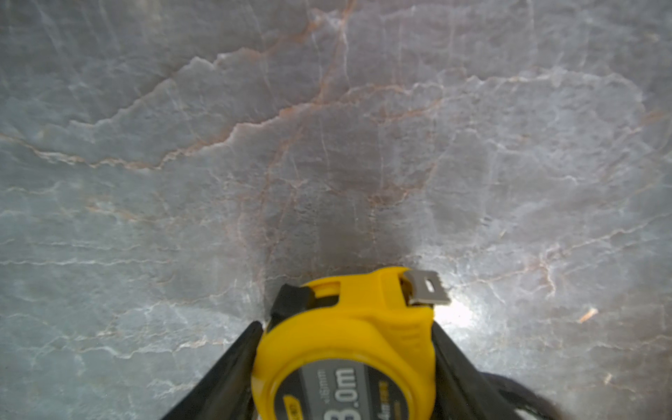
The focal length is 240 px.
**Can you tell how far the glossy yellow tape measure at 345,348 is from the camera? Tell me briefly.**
Roughly 63 millimeters from the viewpoint.

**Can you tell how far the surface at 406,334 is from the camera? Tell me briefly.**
Roughly 64 millimeters from the viewpoint.

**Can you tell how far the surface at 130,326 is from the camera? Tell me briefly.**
Roughly 102 millimeters from the viewpoint.

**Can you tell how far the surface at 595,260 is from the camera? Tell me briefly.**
Roughly 94 millimeters from the viewpoint.

